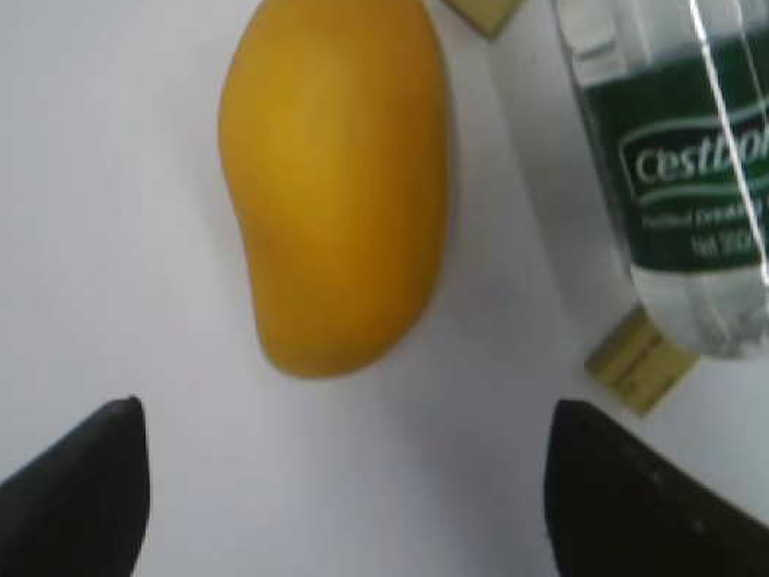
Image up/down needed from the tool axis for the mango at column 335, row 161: up
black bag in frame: 0
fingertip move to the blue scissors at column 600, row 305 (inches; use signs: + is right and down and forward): not in the image
